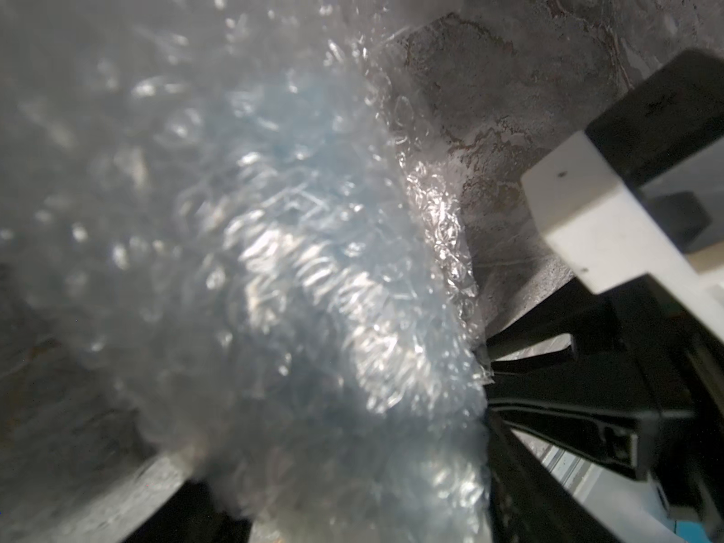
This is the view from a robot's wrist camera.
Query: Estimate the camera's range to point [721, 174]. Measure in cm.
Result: Somewhere near 6.3cm.
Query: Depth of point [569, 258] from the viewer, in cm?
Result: It's 8.2cm away.
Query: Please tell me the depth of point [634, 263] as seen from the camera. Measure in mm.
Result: The camera is 80mm from point [634, 263].
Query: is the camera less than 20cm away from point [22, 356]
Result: yes
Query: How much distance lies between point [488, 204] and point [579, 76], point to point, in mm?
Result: About 114mm.
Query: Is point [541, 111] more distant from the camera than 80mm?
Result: yes
